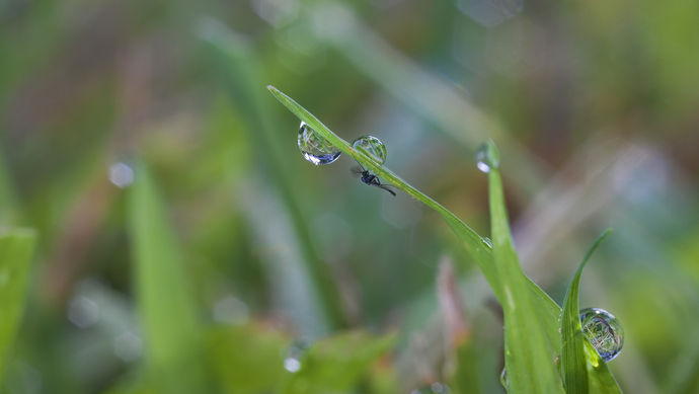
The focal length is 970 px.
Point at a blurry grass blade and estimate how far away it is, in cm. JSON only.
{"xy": [272, 153], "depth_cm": 7.4}
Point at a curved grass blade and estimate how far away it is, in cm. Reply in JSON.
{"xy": [450, 218], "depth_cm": 4.3}
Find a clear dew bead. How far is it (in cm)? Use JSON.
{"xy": [603, 332], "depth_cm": 4.6}
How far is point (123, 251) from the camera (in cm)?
9.3
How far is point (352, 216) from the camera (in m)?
0.095
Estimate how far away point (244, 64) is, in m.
0.077
